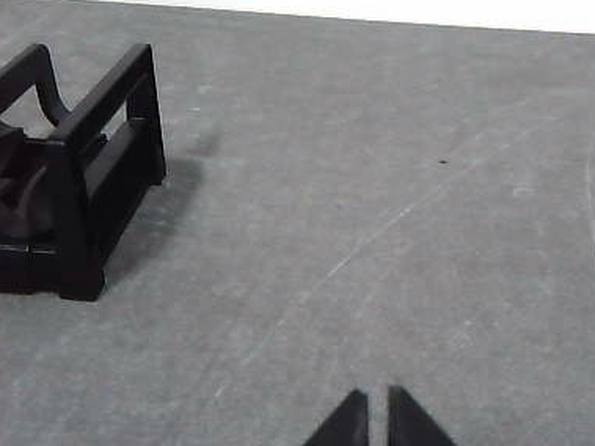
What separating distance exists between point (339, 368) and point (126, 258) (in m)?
0.13

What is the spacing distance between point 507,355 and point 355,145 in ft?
0.68

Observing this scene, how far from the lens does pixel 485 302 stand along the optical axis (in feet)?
1.08

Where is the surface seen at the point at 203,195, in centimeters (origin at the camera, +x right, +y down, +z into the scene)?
(-5.3, -1.5, 40.7)

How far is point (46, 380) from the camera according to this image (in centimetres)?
28.6

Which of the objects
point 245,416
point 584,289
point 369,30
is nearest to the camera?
point 245,416

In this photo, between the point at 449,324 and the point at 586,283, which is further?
the point at 586,283

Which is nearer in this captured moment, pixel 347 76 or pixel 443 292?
pixel 443 292

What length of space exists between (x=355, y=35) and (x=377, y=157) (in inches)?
9.62

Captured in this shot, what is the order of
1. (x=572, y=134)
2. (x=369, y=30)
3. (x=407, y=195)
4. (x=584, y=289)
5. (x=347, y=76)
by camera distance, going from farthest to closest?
1. (x=369, y=30)
2. (x=347, y=76)
3. (x=572, y=134)
4. (x=407, y=195)
5. (x=584, y=289)

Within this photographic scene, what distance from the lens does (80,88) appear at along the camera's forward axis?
0.53 m

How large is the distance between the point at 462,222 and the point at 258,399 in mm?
169

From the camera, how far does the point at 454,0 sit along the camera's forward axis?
0.68 m

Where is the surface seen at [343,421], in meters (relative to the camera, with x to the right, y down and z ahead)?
(0.007, 0.030, 0.107)

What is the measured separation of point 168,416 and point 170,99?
0.30 metres

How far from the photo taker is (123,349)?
30.1cm

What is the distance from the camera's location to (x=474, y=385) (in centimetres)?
28.2

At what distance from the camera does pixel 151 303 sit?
32.7 centimetres

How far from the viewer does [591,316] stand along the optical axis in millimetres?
319

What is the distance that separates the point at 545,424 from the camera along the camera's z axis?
26.5 centimetres

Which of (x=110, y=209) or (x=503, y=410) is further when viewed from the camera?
(x=110, y=209)

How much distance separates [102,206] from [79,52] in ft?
0.95

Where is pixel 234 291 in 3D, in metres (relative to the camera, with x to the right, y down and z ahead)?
(-0.029, 0.032, 0.335)
